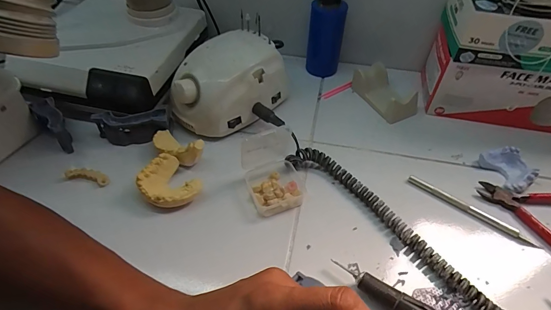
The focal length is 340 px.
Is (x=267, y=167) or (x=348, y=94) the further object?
(x=348, y=94)

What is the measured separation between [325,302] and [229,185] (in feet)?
0.69

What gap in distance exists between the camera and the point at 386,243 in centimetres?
33.5

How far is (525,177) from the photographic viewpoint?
37.2 centimetres

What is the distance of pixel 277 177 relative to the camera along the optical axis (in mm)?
381

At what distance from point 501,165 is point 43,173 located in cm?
51.8

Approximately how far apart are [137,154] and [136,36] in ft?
0.49

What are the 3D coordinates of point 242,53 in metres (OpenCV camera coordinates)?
(-0.040, -0.122, 0.412)

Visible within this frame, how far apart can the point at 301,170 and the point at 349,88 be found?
17.3cm

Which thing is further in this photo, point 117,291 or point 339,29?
point 339,29

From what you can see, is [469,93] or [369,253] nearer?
[369,253]

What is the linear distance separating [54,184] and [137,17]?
22.6cm

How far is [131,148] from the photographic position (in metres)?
0.41

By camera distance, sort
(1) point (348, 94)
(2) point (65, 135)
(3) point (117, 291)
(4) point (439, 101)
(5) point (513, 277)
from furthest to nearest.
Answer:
(1) point (348, 94)
(4) point (439, 101)
(2) point (65, 135)
(5) point (513, 277)
(3) point (117, 291)

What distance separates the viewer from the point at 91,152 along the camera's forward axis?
0.41 meters

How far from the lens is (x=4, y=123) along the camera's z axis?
36.7cm

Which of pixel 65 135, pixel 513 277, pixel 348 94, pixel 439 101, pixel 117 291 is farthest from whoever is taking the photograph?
pixel 348 94

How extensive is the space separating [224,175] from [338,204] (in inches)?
5.15

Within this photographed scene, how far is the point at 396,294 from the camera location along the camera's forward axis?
28.0 cm

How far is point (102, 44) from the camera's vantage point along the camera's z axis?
1.393ft

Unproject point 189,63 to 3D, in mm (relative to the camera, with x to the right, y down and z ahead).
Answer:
(-101, -107, 402)

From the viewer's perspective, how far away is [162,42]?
438 mm

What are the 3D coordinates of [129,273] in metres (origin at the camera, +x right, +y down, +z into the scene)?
(-0.112, 0.091, 0.260)
